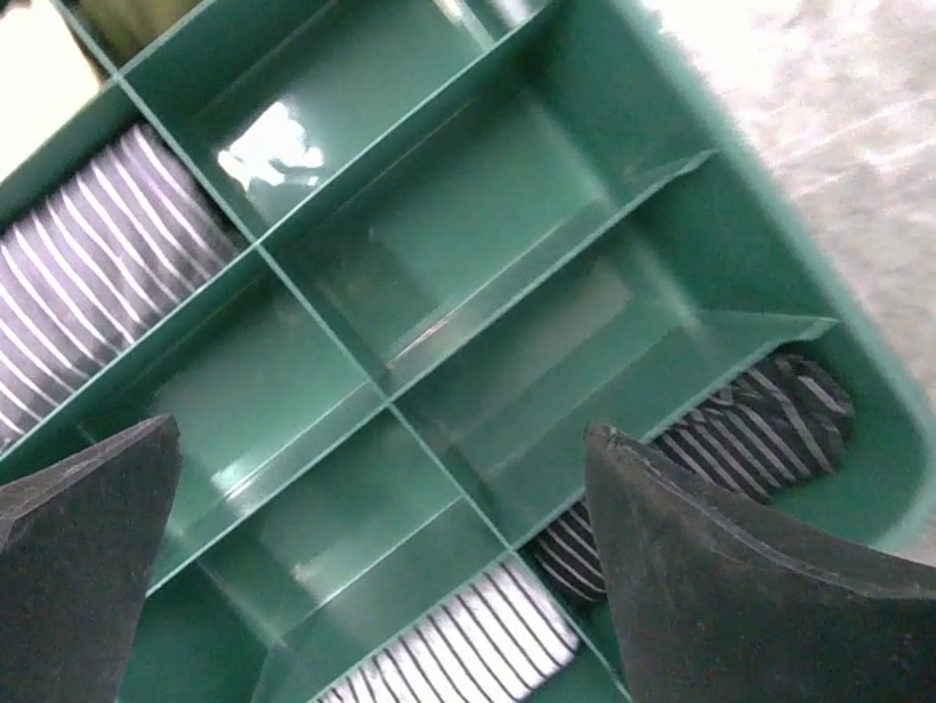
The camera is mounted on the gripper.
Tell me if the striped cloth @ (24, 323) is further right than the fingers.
no
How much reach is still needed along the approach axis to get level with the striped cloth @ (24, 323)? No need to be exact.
The striped cloth @ (24, 323): 6 cm.
